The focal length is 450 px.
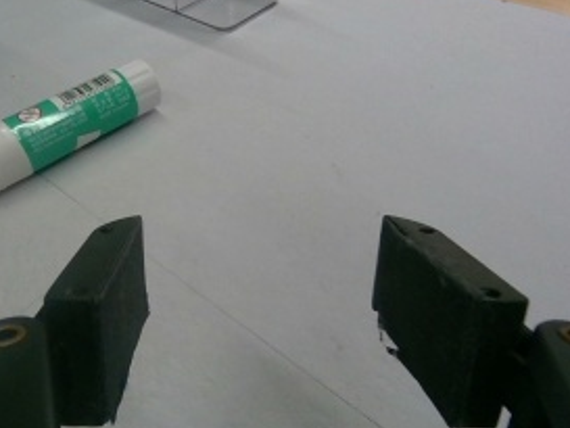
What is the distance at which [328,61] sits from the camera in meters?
0.265

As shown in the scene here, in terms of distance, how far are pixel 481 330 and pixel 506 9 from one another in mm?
310

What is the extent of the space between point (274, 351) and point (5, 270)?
104mm

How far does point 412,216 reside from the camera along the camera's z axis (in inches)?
7.53

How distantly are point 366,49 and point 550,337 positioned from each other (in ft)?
0.773

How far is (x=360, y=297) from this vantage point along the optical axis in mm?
163

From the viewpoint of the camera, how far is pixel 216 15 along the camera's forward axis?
0.277 metres

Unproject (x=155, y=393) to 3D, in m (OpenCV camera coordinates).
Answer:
(-0.039, 0.055, 0.132)

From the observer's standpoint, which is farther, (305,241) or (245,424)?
(305,241)

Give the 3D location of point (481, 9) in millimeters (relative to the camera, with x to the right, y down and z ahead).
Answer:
(126, -133, 319)

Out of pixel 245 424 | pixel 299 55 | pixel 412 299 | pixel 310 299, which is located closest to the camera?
pixel 412 299

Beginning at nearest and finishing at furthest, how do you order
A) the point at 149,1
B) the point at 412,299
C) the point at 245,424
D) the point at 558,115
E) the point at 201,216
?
the point at 412,299
the point at 245,424
the point at 201,216
the point at 558,115
the point at 149,1

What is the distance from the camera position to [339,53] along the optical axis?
27.1 cm

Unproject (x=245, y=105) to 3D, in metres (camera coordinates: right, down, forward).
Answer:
(-0.021, -0.055, 0.232)

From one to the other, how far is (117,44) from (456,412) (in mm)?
266

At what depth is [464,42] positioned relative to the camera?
28.7 centimetres

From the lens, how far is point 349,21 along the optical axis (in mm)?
298

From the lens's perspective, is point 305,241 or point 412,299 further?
point 305,241

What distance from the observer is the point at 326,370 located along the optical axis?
0.144 meters

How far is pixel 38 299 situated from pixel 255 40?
0.198m

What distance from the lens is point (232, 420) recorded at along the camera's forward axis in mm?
130

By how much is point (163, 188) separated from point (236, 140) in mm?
45

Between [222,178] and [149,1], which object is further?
[149,1]
